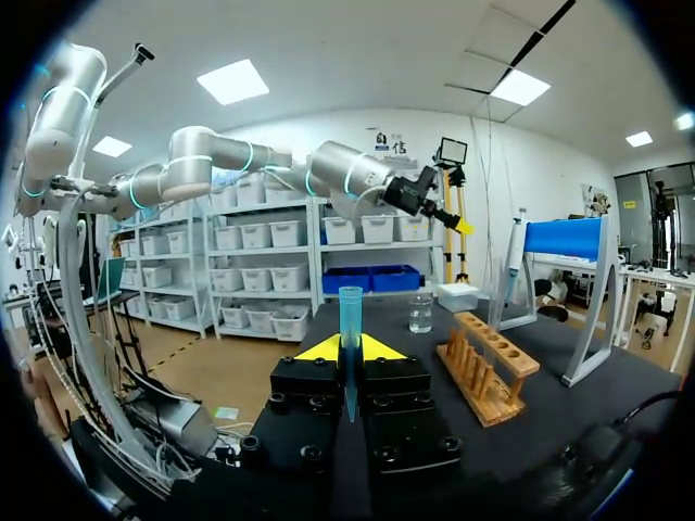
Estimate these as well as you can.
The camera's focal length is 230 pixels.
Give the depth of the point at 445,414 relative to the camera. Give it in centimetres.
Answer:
23.9 centimetres
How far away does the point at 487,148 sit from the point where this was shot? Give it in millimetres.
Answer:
2420 millimetres
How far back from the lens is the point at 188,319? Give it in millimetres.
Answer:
2238 millimetres
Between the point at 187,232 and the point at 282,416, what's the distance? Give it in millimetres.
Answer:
2748 millimetres
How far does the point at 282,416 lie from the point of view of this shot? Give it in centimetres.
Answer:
7.4 centimetres
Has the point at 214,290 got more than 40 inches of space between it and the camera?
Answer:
Yes
